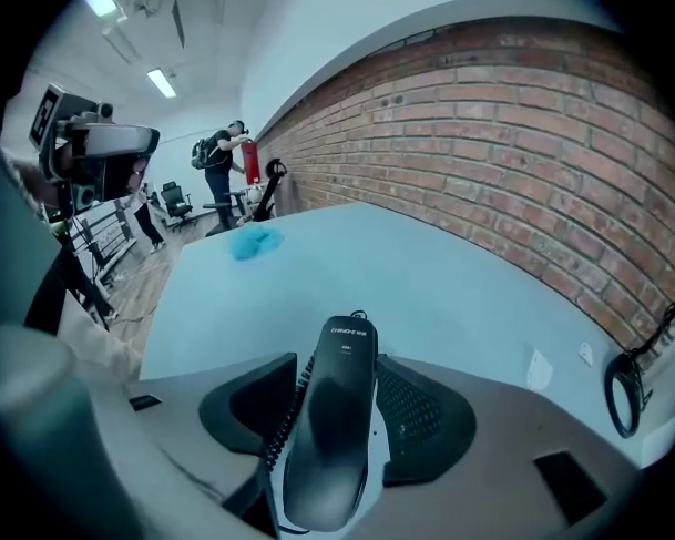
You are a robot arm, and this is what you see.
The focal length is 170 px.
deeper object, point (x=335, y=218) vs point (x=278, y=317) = point (x=335, y=218)
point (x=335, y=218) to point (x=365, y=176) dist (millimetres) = 332
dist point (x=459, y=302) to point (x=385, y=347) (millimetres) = 170
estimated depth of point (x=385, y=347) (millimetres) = 204
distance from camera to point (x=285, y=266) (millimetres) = 359
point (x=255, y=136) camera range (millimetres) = 1968
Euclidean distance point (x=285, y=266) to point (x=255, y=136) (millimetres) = 2771
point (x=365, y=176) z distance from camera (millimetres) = 748
